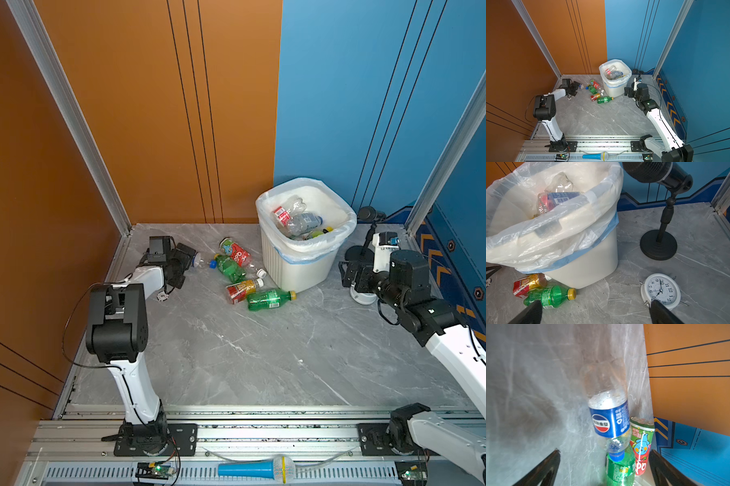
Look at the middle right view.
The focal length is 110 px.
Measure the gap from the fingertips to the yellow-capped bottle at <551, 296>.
28.1 cm

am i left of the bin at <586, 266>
no

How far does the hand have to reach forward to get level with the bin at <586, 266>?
14.9 cm

